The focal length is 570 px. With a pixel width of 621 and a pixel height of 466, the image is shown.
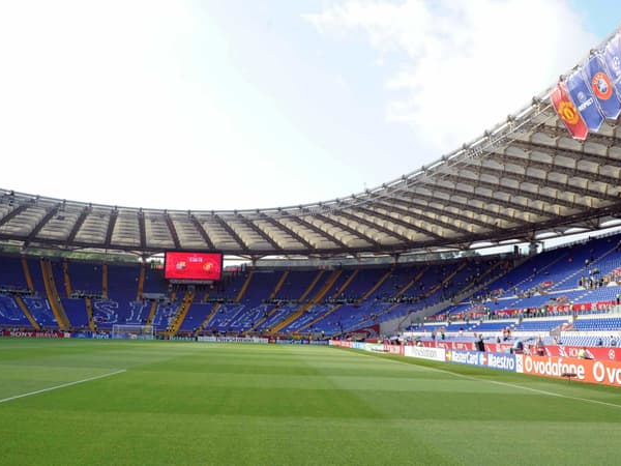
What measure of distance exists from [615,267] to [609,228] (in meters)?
7.39

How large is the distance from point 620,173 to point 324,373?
95.4 feet

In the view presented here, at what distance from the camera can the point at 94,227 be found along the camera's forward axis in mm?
68030

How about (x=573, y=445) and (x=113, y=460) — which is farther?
(x=573, y=445)

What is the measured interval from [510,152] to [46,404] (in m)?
33.5

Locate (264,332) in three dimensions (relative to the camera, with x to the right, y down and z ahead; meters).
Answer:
(-5.74, 12.44, 70.67)

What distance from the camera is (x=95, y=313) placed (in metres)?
70.7

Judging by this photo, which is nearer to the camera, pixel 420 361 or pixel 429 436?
pixel 429 436

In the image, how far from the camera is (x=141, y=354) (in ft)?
100

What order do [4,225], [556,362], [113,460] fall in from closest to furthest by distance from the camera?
1. [113,460]
2. [556,362]
3. [4,225]

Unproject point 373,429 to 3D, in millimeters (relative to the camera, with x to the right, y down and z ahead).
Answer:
(1027, 3220, 9324)

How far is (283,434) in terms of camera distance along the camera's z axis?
8.49m

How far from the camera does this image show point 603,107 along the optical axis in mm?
21338

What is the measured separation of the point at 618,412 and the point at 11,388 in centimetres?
1359

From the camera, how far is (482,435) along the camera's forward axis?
30.1 feet

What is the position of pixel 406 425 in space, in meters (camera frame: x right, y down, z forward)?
(1.67, 3.35, 9.90)

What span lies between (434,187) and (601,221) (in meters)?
17.6

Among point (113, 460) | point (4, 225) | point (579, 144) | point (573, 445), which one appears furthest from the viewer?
point (4, 225)

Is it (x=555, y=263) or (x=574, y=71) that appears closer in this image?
(x=574, y=71)

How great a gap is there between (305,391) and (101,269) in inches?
2777

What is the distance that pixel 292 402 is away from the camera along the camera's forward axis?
12.5 m

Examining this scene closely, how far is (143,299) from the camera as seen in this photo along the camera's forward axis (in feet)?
251

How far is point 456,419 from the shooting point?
10799mm
